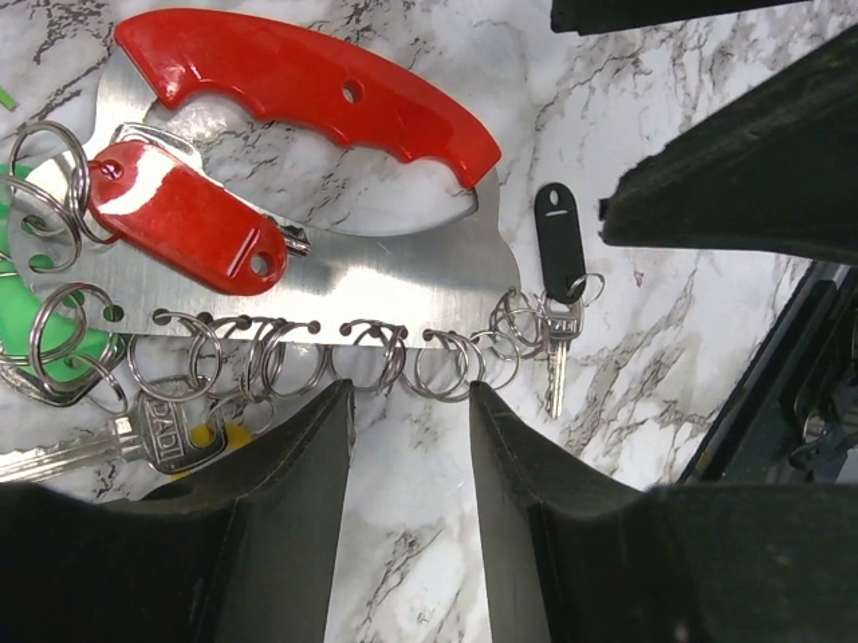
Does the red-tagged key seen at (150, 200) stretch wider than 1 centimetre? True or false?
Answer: True
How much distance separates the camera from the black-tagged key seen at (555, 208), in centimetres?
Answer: 20.7 centimetres
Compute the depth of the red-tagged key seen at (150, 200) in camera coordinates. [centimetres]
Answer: 12.1 centimetres
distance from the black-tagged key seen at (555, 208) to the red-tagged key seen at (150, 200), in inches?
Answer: 5.7 inches
